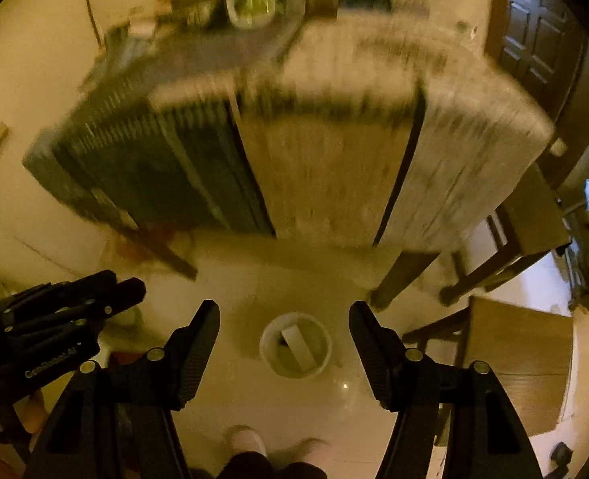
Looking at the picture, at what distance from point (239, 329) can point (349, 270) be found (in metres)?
0.41

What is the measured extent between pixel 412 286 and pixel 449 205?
24.85 inches

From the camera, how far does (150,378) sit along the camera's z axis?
0.197ft

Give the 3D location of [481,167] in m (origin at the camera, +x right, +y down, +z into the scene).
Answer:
(0.153, -0.059, 0.151)

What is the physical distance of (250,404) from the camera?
25.18 inches

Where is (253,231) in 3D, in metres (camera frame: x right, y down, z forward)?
(-0.055, -0.010, 0.329)

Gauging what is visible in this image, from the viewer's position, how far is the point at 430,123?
134 mm

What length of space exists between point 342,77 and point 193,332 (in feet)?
0.55

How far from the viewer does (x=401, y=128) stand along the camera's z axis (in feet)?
0.48

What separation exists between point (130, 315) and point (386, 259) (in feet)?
3.10

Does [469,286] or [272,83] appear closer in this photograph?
[272,83]

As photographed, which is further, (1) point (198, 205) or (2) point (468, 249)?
(2) point (468, 249)

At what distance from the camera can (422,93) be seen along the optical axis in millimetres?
122

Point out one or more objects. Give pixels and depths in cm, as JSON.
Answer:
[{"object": "pale cream floor", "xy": [289, 403], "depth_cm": 63.4}]

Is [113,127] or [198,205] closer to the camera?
[113,127]

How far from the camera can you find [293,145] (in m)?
0.18

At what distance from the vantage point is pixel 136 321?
752 mm

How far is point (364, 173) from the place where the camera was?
0.20m
